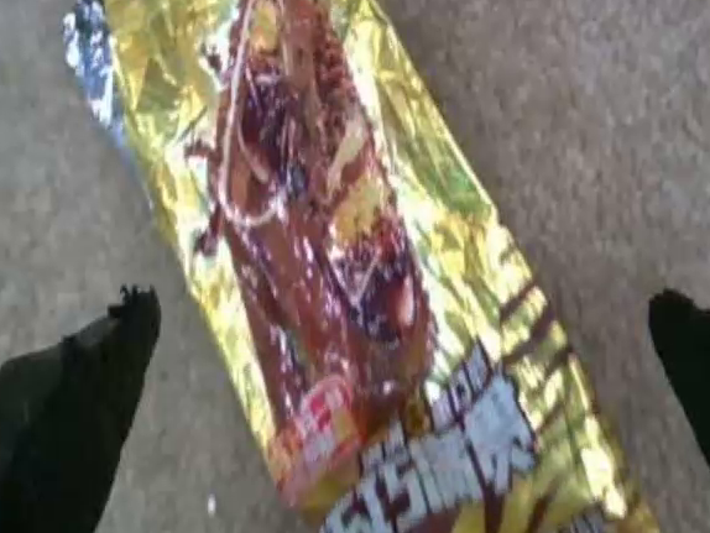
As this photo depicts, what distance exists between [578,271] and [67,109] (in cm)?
13.6

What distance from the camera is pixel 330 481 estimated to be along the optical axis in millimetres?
143

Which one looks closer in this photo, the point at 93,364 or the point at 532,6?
the point at 93,364

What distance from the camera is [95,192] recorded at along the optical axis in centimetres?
16.1

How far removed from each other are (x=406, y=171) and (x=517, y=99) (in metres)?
0.031

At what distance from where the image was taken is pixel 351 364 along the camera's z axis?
0.145 m

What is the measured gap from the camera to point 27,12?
0.169m

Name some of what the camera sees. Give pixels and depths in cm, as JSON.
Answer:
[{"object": "gold wrapper", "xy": [334, 238], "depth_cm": 14.9}]

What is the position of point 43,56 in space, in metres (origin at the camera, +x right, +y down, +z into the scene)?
(-0.084, -0.043, 0.167)

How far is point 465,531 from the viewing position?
133 millimetres

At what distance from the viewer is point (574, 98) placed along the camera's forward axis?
0.147 m

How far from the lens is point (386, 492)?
0.141m

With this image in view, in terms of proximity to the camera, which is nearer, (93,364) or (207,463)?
(93,364)

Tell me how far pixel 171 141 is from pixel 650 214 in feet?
0.390

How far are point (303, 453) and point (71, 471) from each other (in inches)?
2.61

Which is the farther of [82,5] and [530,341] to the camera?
[82,5]

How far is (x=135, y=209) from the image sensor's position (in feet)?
0.522

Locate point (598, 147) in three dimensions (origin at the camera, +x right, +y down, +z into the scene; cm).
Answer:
(5.8, -2.1, 14.5)
